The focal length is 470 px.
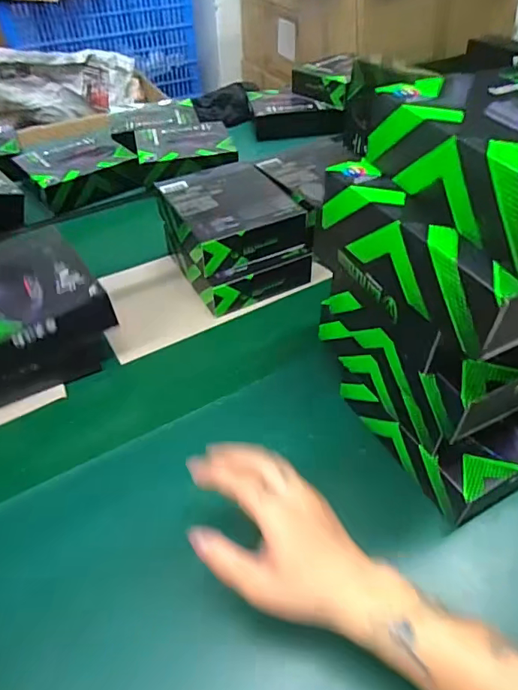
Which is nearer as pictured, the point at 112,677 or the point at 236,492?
the point at 236,492

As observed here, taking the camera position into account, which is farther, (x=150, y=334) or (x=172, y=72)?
(x=172, y=72)

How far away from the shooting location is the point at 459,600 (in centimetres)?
98.4

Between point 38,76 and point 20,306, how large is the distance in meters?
1.315

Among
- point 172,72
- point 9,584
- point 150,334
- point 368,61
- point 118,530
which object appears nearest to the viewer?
point 9,584

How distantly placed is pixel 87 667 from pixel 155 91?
1.688 metres

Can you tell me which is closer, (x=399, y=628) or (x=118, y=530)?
(x=399, y=628)

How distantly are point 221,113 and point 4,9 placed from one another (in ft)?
3.433

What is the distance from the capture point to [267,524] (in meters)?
0.332

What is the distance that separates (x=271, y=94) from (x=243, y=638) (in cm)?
105.4

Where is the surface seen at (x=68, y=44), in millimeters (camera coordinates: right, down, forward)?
(-591, -933, 1473)

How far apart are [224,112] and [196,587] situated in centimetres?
95.0

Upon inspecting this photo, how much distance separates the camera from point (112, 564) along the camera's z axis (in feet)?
1.538

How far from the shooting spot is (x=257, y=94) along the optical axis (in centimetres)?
107.9

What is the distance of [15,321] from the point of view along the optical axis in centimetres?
49.5

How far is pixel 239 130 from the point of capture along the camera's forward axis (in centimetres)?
102.4

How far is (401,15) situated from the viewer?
1.155 meters

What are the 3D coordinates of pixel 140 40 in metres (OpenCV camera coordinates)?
(-0.400, -1.033, 1.606)

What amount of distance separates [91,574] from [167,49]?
69.41 inches

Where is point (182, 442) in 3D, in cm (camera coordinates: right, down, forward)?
(-8.5, 10.9, 53.2)

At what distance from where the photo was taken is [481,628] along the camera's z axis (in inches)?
12.81

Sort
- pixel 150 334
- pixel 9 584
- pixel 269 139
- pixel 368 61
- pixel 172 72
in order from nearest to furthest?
pixel 9 584, pixel 150 334, pixel 368 61, pixel 269 139, pixel 172 72

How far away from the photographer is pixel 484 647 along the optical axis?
1.030ft
